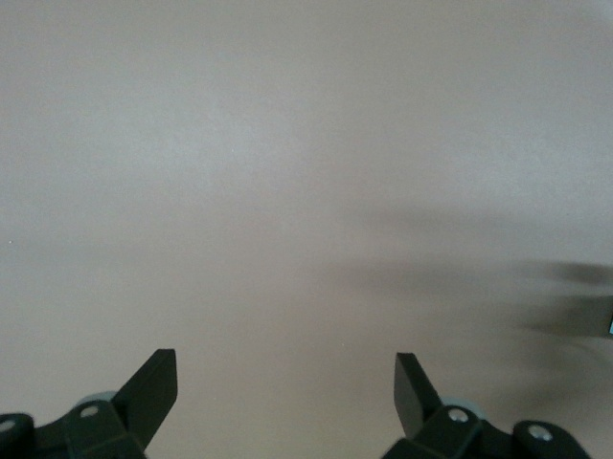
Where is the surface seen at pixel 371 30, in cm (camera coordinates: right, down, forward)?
(8.8, -29.1, 52.6)

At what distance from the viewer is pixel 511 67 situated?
0.53m

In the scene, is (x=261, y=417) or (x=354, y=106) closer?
(x=354, y=106)

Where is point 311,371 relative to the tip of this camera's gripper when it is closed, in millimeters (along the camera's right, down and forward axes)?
(14, 160, 433)

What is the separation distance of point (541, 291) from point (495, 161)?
21.5 centimetres

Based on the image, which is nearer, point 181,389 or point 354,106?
point 354,106

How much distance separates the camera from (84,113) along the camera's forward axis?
0.55 meters

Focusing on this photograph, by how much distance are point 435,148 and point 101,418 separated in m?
0.54

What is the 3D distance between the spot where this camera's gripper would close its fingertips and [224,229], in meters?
0.43

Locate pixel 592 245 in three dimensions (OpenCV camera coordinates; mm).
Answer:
(430, 18, 559)

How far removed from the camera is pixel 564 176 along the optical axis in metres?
0.55

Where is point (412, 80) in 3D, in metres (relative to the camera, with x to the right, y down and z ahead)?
(0.149, -0.221, 0.534)

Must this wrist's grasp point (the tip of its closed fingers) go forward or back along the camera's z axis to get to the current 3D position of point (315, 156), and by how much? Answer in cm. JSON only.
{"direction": "forward", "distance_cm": 38.8}

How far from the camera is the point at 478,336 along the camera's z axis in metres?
0.58

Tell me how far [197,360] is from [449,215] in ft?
1.50

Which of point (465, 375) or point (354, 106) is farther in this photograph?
point (465, 375)

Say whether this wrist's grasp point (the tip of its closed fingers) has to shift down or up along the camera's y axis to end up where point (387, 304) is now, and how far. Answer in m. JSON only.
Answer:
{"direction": "down", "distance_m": 0.049}

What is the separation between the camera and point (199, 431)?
618 millimetres

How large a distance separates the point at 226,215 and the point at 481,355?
1.499 ft

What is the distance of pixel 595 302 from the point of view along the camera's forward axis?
1.869 feet

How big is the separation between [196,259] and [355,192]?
10.47 inches

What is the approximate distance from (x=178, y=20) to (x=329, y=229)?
37.5 cm

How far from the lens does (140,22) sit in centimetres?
53.3

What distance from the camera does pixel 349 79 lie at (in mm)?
536

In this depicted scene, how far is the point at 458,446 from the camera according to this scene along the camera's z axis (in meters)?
0.09
